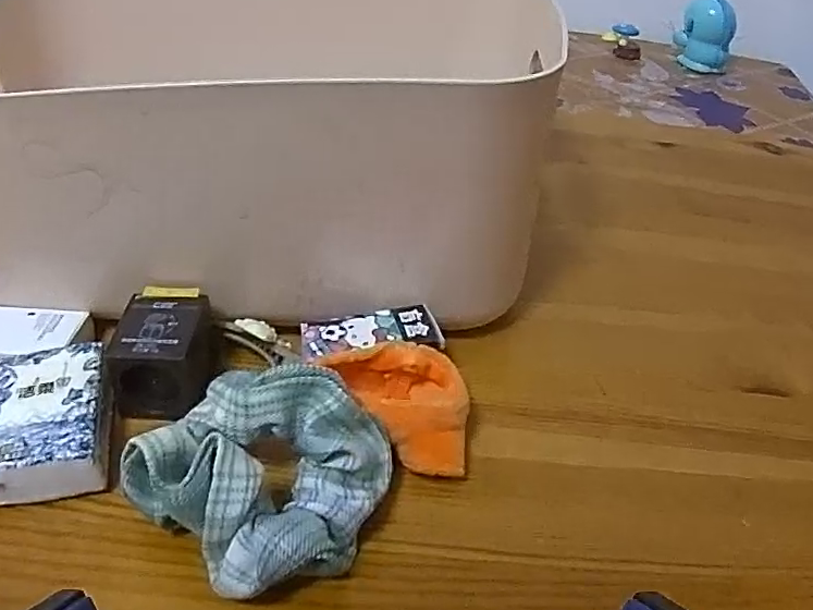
To be horizontally centred in the photo, the white box at (17, 339) would need to move right.
In this shot, the vertical image direction of the blue-patterned box at (45, 426) with respect to the blue figurine is down.
versus the blue figurine, the orange cloth at (415, 404) in camera depth: closer
Along the image's vertical axis, the green plaid scrunchie is displaced from the small printed card box at (371, 333) in this direction: down.
The photo shows the black box at (161, 357), relative to the orange cloth at (415, 404), on the left.
depth from camera, the black box at (161, 357) vs the blue figurine: closer
Answer: to be horizontally centred in the photo, the beige plastic bin at (224, 159) moves right.
Horizontal move in the image needed to bring the small printed card box at (371, 333) to the black box at (161, 357): left.
